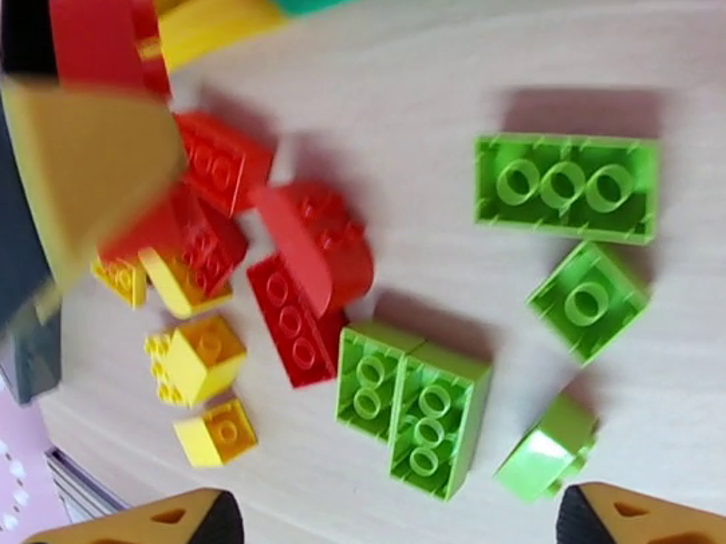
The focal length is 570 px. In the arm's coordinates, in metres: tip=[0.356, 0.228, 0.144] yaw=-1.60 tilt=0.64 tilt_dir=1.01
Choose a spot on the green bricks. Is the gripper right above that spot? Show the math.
Green bricks: pixel (565, 188)
Spot straight below the gripper: (579, 333)
Gap right in the image ≈ -0.008 m
Gap up in the image ≈ 0.049 m
Image right, in the arm's axes = (cos(yaw), sin(yaw)) = (cos(-1.60), sin(-1.60)) = (-0.029, -1.000)
Image up, in the arm's axes = (-sin(yaw), cos(yaw)) = (1.000, -0.029)
Move = gap right × image right + gap up × image up = -0.008 × (-0.029, -1.000) + 0.049 × (1.000, -0.029) = (0.049, 0.007) m
Target = tip + move = (0.356, 0.228) + (0.049, 0.007) = (0.405, 0.235) m
Distance to move = √(0.049² + 0.007²) = 0.049 m
Lined up (within 0.02 m)? 0.049 ≥ 0.02, so no
